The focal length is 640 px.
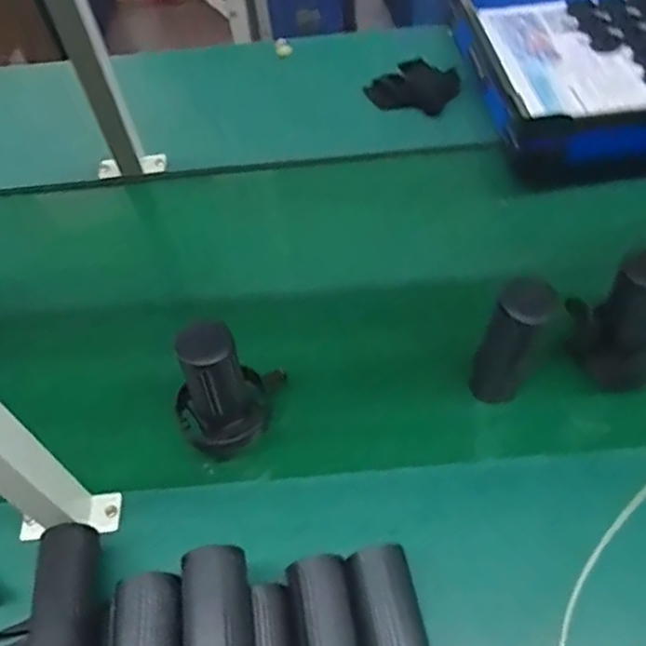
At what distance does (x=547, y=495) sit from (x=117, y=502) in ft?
1.43

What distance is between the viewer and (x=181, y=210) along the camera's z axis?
3.395ft

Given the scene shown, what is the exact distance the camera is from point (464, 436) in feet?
2.38

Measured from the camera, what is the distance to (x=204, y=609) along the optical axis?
20.07 inches

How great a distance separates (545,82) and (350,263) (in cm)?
44.8

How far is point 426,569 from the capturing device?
0.61m

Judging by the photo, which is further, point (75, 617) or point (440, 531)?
point (440, 531)

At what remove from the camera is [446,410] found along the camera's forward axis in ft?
2.43

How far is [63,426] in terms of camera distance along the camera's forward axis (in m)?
0.86

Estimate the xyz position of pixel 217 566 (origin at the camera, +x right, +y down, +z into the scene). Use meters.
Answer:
(-0.088, 0.203, 0.535)

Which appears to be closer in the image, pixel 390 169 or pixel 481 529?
pixel 481 529

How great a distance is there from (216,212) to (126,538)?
56.5cm

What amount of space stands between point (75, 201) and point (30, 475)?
0.60 meters

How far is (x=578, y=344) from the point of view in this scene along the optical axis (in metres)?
0.73

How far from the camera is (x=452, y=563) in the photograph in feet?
2.02

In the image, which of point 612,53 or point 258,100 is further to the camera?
point 258,100

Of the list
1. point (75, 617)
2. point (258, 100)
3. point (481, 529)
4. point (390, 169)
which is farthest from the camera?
point (258, 100)

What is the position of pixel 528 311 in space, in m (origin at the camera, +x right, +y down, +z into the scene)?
(0.191, -0.011, 0.596)

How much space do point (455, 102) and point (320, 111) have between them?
0.44 metres

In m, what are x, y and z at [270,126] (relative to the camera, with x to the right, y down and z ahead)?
(-0.118, -0.440, 1.432)

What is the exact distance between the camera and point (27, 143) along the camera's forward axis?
1.46 metres

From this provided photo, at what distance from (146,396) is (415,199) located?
510mm

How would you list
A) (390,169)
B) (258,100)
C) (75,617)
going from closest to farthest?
1. (75,617)
2. (390,169)
3. (258,100)
